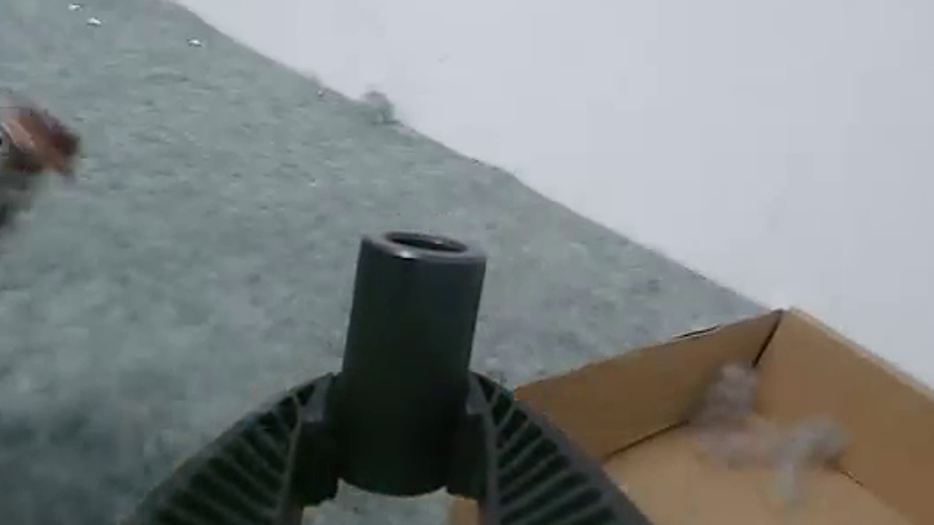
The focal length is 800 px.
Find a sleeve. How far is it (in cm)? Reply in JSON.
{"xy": [413, 335], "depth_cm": 11.4}
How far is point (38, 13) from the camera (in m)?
0.542
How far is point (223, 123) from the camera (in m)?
0.446
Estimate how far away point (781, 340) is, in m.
0.299
